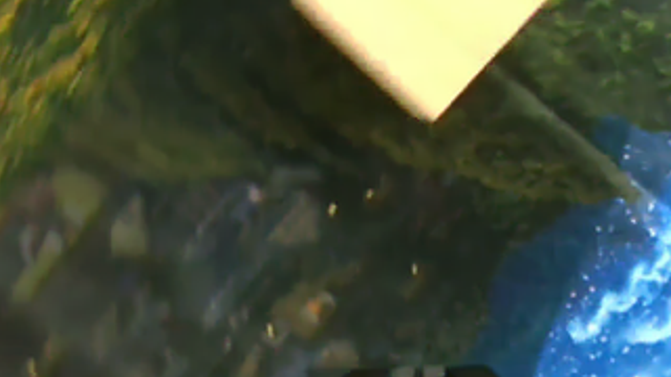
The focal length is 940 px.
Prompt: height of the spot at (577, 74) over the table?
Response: 0 mm

